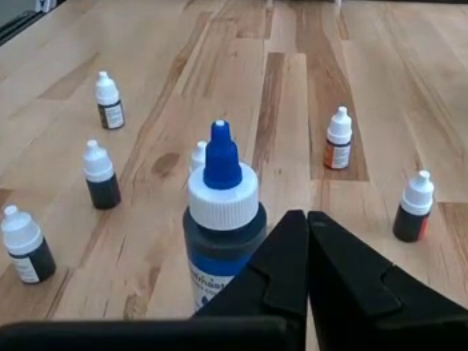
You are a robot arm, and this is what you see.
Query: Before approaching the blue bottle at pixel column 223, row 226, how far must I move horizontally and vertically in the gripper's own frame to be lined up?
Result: left: 0.028m, down: 0.028m
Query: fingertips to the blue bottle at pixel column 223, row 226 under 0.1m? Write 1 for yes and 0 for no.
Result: 1
